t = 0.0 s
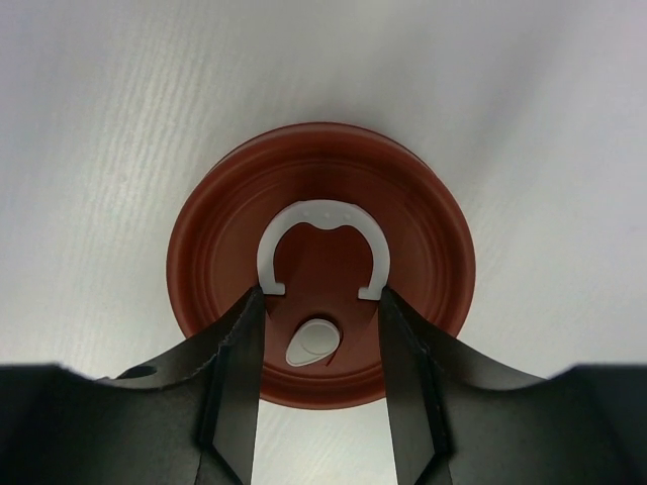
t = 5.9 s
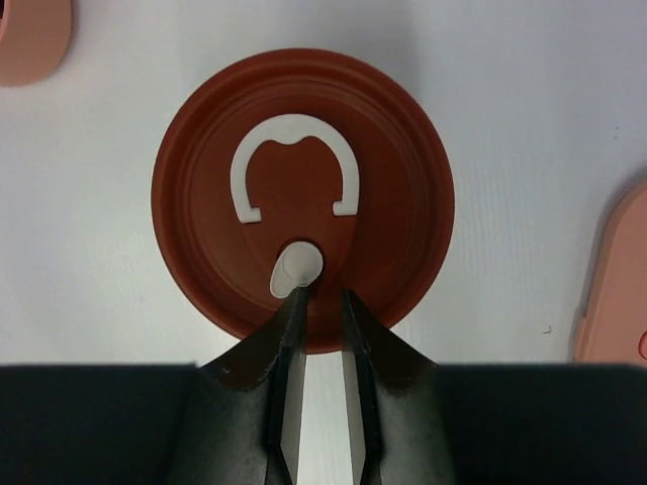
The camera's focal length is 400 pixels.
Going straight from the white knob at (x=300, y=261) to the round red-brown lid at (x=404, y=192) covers 5 centimeters.
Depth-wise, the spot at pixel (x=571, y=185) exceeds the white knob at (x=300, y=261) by 5 centimeters.
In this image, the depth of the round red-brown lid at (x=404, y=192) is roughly 15 centimeters.
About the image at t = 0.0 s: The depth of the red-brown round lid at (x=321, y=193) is 14 centimeters.
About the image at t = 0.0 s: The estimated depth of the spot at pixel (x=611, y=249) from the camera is 17 centimeters.
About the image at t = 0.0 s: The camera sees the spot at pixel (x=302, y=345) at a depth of 16 centimeters.
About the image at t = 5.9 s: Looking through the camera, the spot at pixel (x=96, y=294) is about 24 centimeters away.
